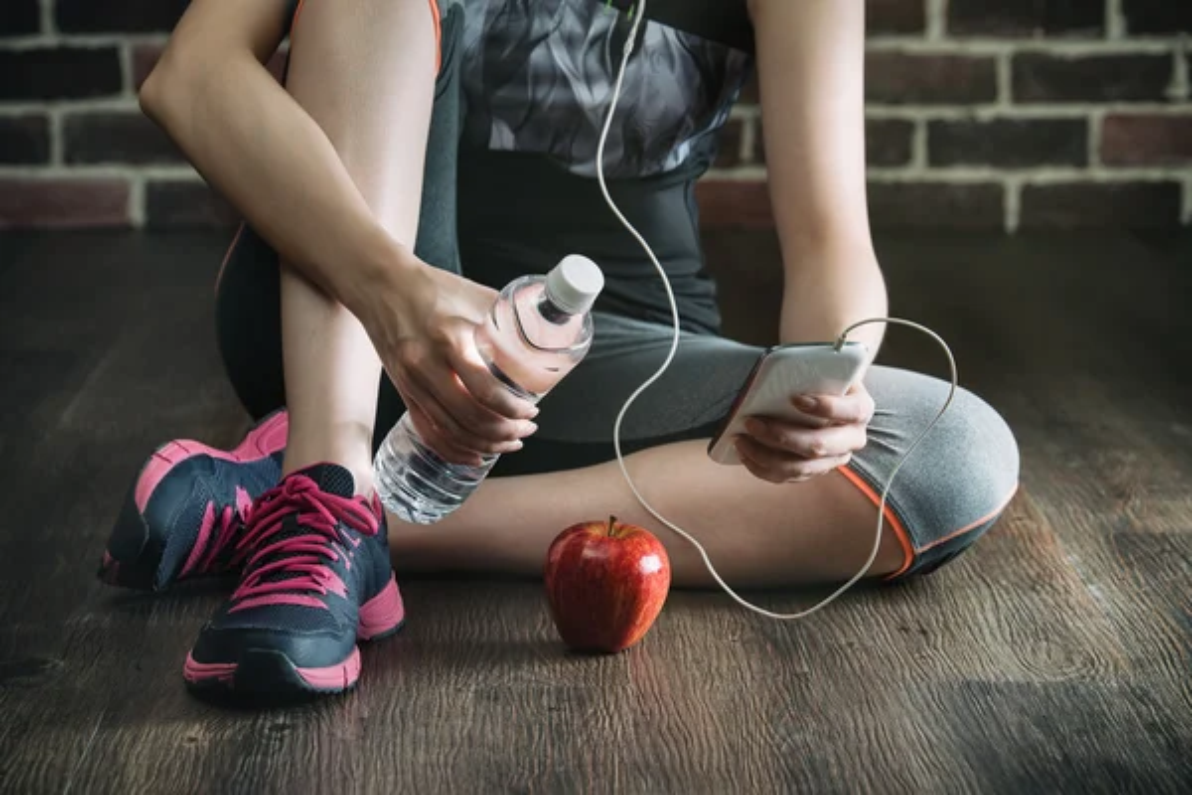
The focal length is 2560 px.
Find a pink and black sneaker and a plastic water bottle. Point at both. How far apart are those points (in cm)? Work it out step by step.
Pink and black sneaker: at (302, 593), depth ≈ 159.1 cm
Plastic water bottle: at (519, 364), depth ≈ 152.8 cm
Offset across the image ≈ 19.6 cm
Depth offset = 159.1 − 152.8 = 6.3 cm
Distance = √(offset across the image² + depth offset²) = √(19.6² + 6.3²) = 20.6 cm
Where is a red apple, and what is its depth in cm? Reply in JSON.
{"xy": [604, 585], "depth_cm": 162.0}
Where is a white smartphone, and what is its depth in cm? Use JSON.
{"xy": [785, 386], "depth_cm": 157.4}
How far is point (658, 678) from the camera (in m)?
1.638
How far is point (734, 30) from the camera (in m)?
1.873
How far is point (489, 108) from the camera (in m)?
1.896
